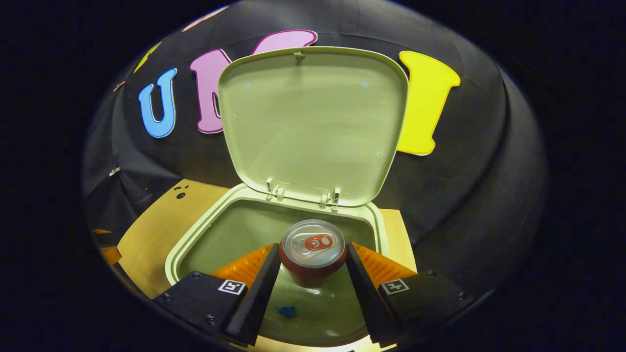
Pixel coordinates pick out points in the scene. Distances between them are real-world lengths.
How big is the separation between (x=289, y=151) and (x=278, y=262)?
0.417 ft

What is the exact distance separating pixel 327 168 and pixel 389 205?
1.421 feet

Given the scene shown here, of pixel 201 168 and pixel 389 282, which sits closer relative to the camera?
pixel 389 282

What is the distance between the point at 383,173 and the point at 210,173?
63.2 cm

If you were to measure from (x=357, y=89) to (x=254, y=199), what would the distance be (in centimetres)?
19.3

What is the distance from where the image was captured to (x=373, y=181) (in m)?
0.157

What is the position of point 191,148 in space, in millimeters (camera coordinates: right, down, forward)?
(-442, -133, 427)

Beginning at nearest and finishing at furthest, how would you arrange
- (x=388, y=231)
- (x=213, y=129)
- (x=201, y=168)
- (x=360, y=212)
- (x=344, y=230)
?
(x=360, y=212) < (x=344, y=230) < (x=213, y=129) < (x=388, y=231) < (x=201, y=168)

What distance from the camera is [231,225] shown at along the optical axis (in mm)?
199

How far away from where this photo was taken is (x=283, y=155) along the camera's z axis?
170 millimetres

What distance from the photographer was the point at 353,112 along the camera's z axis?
0.398 ft

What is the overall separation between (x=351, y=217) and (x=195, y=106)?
19.51 inches

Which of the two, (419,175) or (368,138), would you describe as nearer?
(368,138)

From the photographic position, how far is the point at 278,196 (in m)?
0.201

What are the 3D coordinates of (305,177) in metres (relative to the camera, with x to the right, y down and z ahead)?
(-0.009, -0.004, 0.182)

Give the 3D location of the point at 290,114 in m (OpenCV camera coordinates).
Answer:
(-0.022, -0.072, 0.136)

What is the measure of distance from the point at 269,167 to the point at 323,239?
11.5 centimetres

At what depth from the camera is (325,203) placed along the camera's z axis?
186 mm

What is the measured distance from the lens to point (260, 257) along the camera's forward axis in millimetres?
110

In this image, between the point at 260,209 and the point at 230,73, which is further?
the point at 260,209

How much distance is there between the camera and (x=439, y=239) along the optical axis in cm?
45.2

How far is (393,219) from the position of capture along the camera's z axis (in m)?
0.493

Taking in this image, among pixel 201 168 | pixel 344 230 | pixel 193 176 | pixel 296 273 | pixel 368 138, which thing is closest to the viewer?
pixel 296 273
